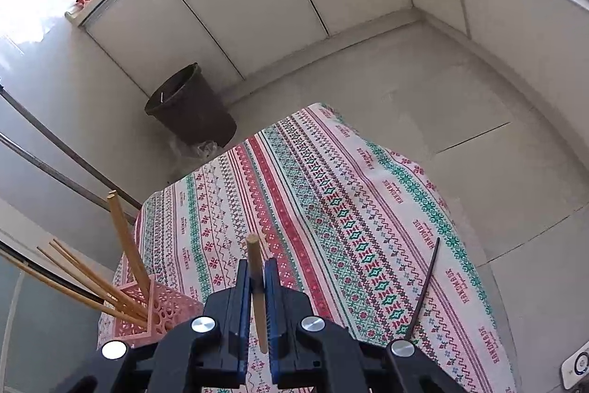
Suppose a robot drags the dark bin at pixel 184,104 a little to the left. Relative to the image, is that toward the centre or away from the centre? away from the centre
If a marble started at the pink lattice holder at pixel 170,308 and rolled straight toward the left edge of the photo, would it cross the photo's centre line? no
